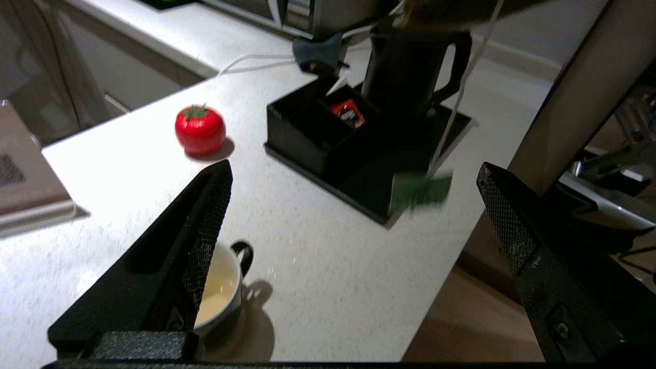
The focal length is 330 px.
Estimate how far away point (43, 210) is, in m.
0.429
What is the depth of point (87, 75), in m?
1.332
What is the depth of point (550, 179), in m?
1.000
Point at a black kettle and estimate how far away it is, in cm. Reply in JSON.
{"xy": [408, 53], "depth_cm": 50.6}
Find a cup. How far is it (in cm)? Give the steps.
Pixel: (219, 311)
Opposite edges: (212, 339), (237, 241)
Apparent size = sqrt((237 - 212)**2 + (339 - 241)**2) = 101 px
Actual size ~ 9.5 cm
Distance = focal length * actual size / apparent size = 330 * 9.5 / 101 = 31.0 cm
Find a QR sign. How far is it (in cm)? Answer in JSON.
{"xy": [12, 176], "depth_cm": 39.0}
